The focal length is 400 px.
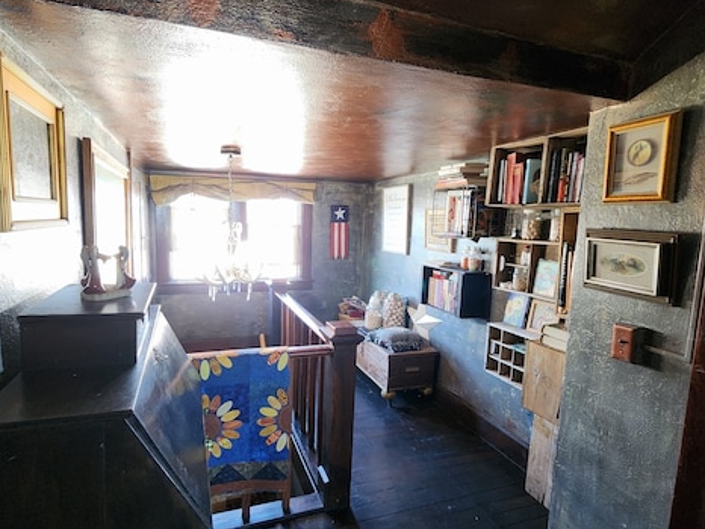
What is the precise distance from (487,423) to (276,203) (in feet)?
10.6

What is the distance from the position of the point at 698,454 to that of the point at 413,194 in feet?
10.2

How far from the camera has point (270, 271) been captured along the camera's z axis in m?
4.85

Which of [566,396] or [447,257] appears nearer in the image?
[566,396]

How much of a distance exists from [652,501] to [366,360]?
2652mm

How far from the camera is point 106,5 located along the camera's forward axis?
0.82 metres

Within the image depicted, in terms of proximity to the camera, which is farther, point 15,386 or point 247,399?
point 247,399

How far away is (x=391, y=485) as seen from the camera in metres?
2.44

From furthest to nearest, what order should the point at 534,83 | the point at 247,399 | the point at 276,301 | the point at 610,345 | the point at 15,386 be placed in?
the point at 276,301, the point at 247,399, the point at 610,345, the point at 534,83, the point at 15,386

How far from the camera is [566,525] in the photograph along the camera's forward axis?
5.74 ft

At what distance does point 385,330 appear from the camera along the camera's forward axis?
379cm

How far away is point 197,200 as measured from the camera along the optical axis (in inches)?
177

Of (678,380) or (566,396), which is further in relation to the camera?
(566,396)

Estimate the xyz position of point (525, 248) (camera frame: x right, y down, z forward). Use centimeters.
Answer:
(116, -10, 281)

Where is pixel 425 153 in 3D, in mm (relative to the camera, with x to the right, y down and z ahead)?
(501, -776, 2861)

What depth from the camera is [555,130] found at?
2092mm

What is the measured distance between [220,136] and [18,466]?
1.97m

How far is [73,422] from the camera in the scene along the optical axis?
79 centimetres

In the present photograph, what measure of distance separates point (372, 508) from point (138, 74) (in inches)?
92.2

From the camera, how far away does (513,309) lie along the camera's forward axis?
289 centimetres

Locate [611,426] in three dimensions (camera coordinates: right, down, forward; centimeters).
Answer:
(97, 61, 157)

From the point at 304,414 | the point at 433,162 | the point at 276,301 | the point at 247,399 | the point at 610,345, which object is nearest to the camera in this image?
the point at 610,345

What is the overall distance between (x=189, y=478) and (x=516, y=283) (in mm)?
2410
